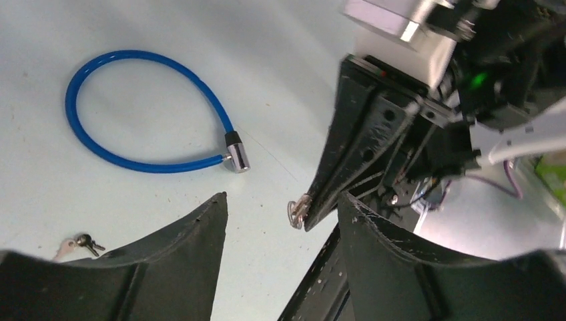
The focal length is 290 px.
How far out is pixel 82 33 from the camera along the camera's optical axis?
1.290 ft

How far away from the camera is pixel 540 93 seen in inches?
9.22

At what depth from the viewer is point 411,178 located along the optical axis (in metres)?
0.532

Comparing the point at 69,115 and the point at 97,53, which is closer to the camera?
the point at 69,115

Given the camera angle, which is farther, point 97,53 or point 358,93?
point 97,53

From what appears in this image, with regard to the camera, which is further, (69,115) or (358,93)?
(69,115)

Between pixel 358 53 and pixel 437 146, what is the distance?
0.321 m

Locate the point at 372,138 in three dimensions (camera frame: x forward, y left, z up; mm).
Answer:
(191, -58, 15)

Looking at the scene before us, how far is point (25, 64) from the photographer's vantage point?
35.6 centimetres

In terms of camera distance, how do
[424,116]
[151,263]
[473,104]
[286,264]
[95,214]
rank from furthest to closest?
1. [286,264]
2. [95,214]
3. [473,104]
4. [424,116]
5. [151,263]

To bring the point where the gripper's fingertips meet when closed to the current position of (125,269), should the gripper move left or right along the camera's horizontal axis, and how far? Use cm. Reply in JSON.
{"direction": "left", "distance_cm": 2.7}

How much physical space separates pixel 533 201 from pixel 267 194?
2.291 ft

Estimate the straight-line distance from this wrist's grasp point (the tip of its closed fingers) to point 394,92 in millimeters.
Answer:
95

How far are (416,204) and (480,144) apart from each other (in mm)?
174

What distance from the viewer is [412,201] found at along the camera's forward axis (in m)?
0.540

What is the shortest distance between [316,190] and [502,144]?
1.085 ft

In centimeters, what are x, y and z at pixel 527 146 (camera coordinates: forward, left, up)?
(37.5, -32.0, 1.9)

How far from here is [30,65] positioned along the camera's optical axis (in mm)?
358

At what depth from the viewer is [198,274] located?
9.4 centimetres

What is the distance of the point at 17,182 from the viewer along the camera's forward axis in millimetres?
322

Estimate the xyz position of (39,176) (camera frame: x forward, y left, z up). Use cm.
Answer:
(33.2, 28.7, -1.9)

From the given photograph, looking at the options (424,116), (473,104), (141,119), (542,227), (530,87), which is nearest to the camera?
(424,116)

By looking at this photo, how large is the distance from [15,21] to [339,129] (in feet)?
1.453

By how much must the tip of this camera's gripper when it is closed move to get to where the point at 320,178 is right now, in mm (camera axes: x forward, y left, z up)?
(68, -28, 5)

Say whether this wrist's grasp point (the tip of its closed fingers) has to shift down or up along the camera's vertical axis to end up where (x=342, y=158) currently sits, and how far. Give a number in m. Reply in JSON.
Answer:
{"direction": "up", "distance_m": 0.020}

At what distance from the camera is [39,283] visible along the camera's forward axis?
3.8 cm

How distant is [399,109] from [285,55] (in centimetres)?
39.3
